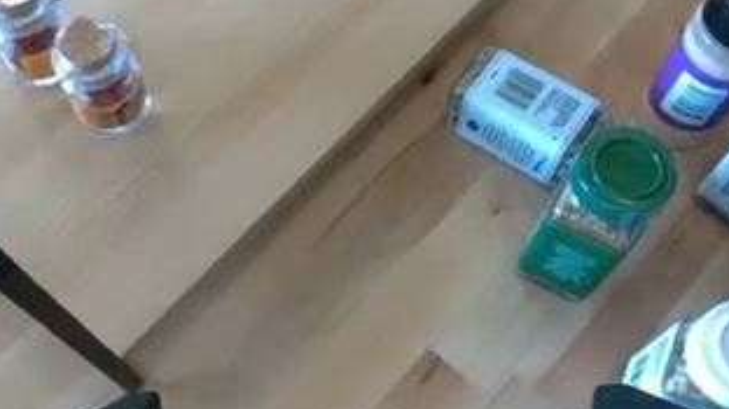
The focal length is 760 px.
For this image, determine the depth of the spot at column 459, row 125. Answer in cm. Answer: 47.6
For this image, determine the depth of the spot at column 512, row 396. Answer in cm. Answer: 41.1
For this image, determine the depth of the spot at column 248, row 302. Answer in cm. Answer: 43.0
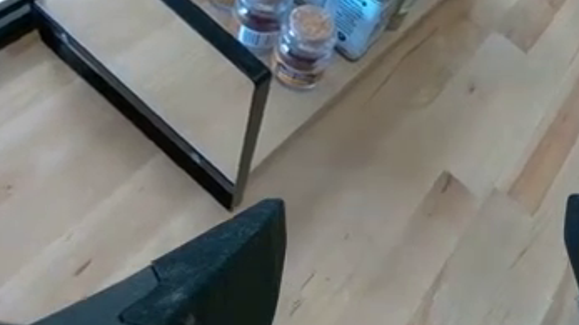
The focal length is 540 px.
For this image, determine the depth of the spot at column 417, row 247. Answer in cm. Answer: 42.3
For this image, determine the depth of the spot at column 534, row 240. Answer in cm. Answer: 44.1
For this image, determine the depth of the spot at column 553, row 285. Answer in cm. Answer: 42.7
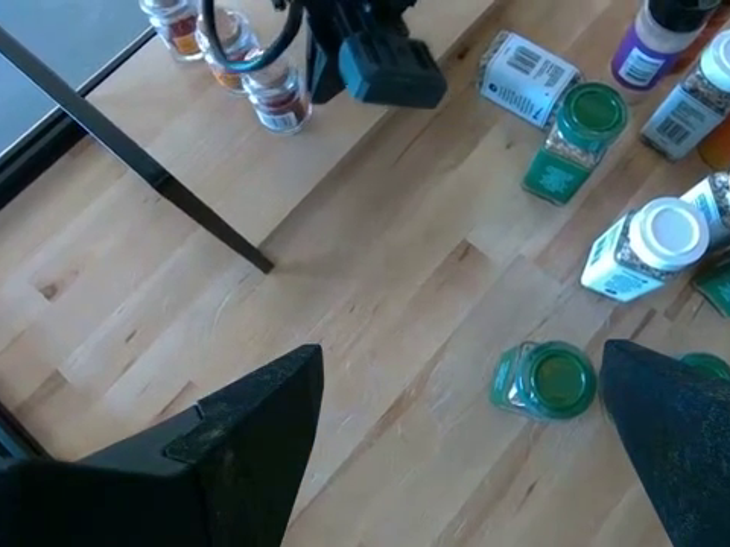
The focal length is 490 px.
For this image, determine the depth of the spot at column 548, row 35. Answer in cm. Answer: 45.4
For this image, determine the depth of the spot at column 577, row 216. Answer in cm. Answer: 40.7
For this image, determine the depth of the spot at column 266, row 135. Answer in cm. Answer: 40.0
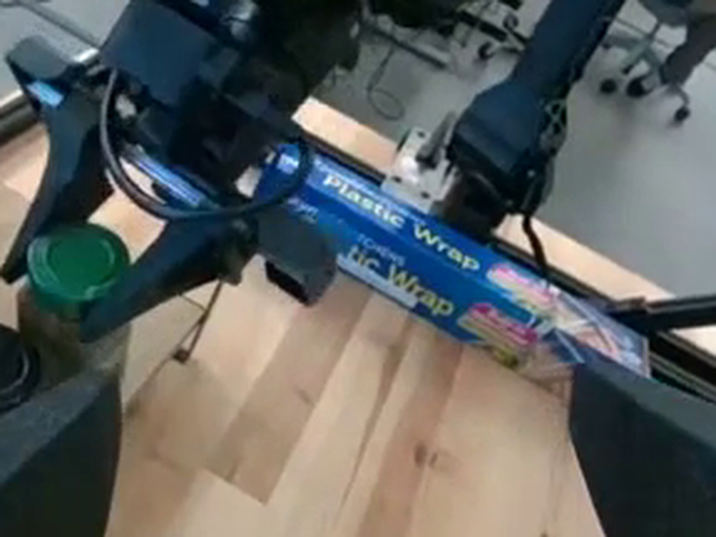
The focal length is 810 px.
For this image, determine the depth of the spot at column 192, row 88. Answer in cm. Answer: 31.0
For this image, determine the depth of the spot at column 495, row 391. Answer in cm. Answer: 66.6
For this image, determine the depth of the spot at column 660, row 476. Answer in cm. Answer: 9.0
